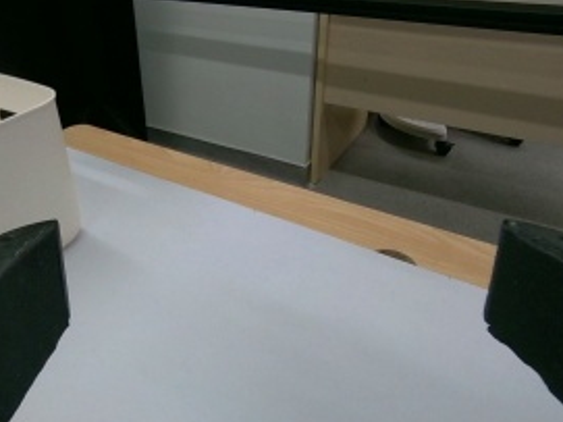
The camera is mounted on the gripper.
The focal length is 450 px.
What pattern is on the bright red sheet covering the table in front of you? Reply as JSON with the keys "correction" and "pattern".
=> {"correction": "The sheet covering the table is white or pale grey, not bright red.", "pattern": "none, it is plain"}
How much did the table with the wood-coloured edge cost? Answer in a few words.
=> Can't tell from the photo.
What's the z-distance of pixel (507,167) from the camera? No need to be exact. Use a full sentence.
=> In this image, the depth of pixel (507,167) is roughly 6 ft.
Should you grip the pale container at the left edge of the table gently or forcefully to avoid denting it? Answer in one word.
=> Gently
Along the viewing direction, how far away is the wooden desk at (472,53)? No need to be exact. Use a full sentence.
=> The wooden desk at (472,53) is at a depth of 4 ft.
